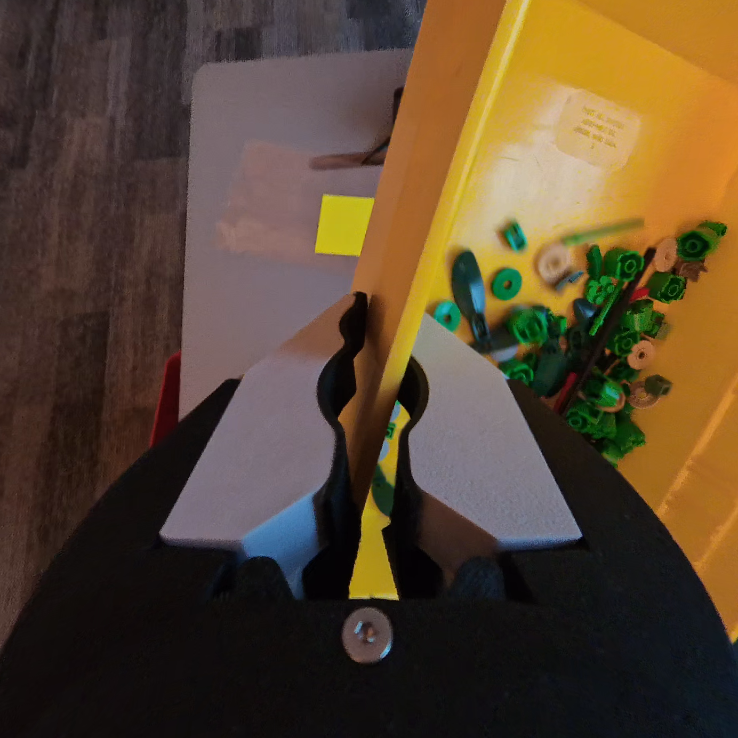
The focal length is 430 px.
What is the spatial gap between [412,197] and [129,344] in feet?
4.376

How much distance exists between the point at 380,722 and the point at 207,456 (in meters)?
0.050

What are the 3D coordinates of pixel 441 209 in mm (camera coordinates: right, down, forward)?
(16, -35, 90)

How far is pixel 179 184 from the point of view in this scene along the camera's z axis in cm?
132.6

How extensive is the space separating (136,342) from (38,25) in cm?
125.6

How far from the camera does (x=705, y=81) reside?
0.181 m

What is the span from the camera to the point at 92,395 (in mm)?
1231

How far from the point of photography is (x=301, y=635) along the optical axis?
0.053m

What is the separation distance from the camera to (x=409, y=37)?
1.378m

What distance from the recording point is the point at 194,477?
0.076m

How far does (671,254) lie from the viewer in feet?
0.705

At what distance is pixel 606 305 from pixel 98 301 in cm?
141.0

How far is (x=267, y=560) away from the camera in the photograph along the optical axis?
6.4 centimetres

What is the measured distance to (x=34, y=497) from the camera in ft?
3.914

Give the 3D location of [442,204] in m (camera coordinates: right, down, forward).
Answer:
(0.016, -0.036, 0.091)

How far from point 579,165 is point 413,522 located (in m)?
0.187

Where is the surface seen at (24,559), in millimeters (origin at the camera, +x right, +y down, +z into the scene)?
(-877, 476, 1169)
